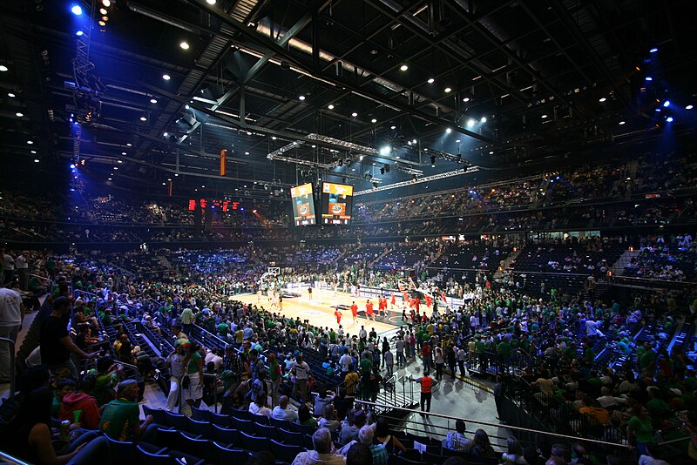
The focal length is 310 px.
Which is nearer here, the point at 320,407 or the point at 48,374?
the point at 48,374

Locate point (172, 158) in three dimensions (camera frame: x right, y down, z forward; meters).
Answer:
(-14.68, -6.12, 26.17)

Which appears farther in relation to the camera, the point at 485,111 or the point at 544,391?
the point at 485,111

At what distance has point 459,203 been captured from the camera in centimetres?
3459

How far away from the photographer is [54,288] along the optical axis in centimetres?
1073

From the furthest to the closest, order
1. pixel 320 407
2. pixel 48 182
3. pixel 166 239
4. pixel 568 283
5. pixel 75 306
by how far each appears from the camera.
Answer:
pixel 166 239
pixel 48 182
pixel 568 283
pixel 75 306
pixel 320 407

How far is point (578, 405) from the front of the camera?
6.22 m

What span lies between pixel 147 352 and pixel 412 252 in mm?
29453

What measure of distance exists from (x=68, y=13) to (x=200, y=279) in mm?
26658

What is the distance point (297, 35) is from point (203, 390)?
399 inches

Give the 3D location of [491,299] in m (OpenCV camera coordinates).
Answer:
(8.81, 4.15, 19.34)

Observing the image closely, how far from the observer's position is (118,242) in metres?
33.2

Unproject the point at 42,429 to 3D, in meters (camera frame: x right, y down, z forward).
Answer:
(-2.06, 1.33, 2.11)

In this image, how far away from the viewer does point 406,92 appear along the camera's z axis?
13016 mm

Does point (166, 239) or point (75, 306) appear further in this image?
point (166, 239)

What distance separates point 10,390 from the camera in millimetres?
3330

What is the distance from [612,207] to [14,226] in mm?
46277

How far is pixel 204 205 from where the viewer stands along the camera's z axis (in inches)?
1399

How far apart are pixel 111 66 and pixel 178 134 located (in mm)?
6309

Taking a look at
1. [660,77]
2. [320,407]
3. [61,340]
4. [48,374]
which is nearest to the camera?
[48,374]

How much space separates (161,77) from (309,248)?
3808 centimetres

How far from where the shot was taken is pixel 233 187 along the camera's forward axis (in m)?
41.2

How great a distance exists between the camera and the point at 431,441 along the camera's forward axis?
562 centimetres
